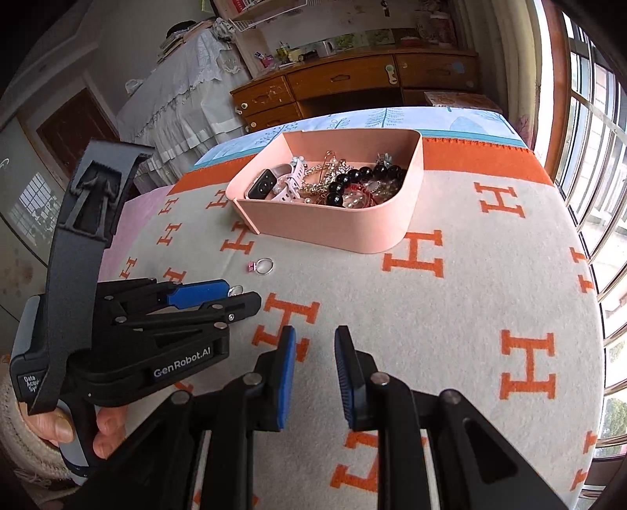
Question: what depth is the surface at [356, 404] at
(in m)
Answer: 0.070 meters

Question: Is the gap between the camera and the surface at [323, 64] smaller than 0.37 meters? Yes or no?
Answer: no

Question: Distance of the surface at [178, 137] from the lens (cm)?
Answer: 116.9 centimeters

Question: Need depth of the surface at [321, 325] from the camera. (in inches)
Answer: 6.3 inches

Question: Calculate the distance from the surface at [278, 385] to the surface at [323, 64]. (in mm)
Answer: 1113 millimeters

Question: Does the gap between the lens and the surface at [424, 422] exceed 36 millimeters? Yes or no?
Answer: yes

